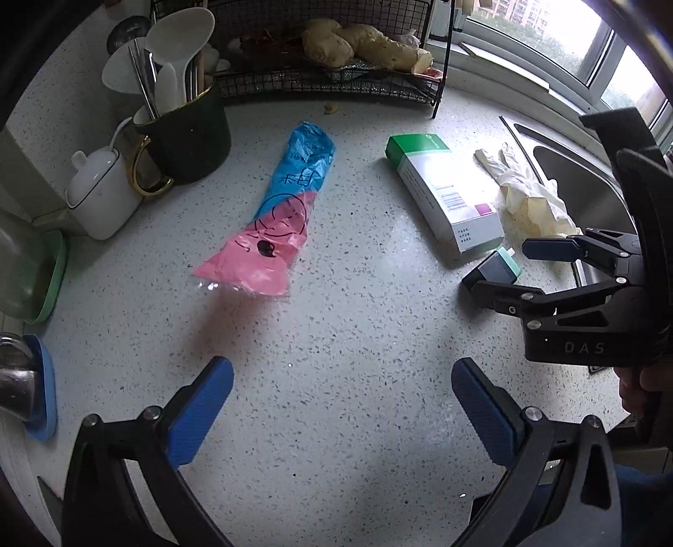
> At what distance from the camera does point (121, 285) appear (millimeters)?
approx. 175 millimeters
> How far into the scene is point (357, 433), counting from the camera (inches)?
approx. 5.8 inches
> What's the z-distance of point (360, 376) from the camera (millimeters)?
approx. 163 millimeters
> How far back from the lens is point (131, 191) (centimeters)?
approx. 17.7 centimeters
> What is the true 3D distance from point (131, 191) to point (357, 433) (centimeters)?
approx. 28.8 centimeters
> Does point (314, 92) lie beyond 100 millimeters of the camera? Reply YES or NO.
YES
